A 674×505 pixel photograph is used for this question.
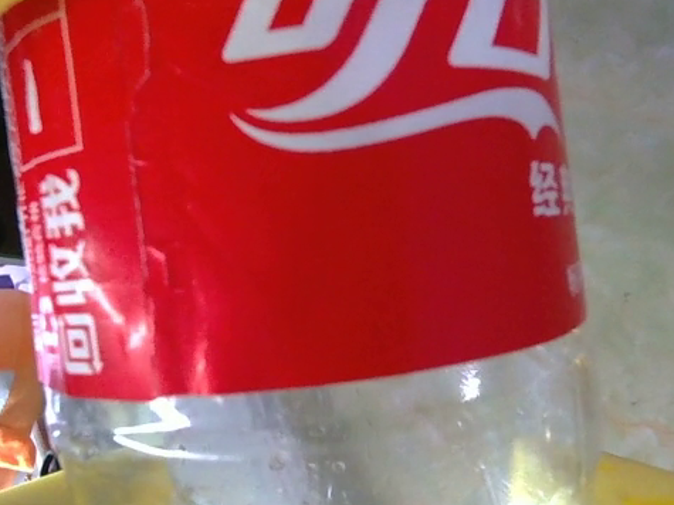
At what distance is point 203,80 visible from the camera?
5.5 centimetres

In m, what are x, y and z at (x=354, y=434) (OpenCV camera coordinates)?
(0.002, 0.020, 0.060)

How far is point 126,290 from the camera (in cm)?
5.5

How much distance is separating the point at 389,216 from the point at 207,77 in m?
0.023

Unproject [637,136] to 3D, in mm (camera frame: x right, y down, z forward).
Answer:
(133, -51, 244)

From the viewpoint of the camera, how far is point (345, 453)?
0.061 meters

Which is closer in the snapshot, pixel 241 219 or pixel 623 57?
pixel 241 219

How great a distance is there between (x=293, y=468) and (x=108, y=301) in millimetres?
27

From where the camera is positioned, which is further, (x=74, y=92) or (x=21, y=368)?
(x=21, y=368)

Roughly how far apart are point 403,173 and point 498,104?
14 mm

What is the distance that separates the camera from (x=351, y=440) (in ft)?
0.199

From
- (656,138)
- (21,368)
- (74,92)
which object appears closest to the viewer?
(74,92)

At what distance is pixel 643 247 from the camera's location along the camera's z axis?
23.0 centimetres

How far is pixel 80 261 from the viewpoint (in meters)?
0.057

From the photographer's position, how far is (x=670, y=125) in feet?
0.776

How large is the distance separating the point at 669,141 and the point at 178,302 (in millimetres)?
246

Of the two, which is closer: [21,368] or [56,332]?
[56,332]

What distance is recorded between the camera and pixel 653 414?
0.212 m

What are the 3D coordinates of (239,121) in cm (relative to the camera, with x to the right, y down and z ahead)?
(-1.0, -1.3, 5.5)

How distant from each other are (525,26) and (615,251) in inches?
7.89

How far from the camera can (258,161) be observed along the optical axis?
0.056 meters

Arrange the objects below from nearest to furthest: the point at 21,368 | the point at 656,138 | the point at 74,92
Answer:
the point at 74,92
the point at 656,138
the point at 21,368

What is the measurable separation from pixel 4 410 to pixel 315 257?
0.495m
